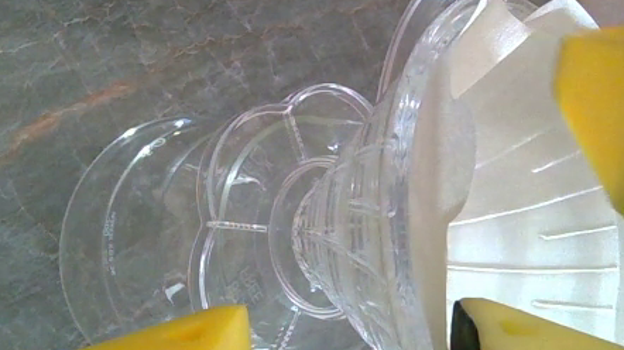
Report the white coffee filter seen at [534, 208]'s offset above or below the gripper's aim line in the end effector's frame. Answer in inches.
down by 0.8

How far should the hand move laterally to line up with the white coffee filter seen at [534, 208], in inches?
right by 2.1

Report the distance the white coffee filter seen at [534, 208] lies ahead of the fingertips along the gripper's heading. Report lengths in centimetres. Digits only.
6.7

